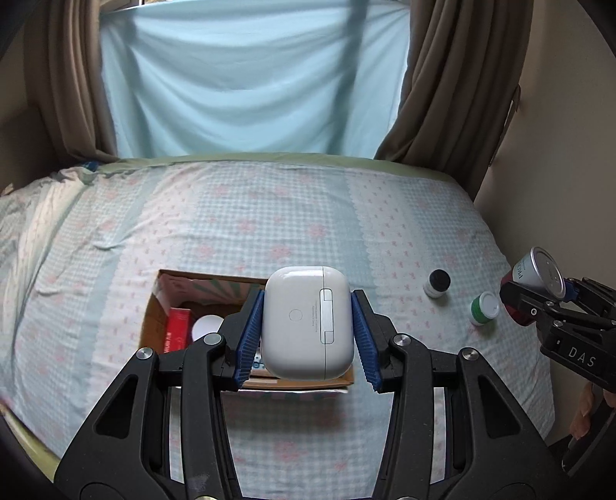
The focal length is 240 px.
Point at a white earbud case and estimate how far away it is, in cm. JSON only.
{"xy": [307, 335], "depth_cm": 8.9}
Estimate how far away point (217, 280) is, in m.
0.36
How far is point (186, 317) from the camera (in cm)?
35.4
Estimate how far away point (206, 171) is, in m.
0.68
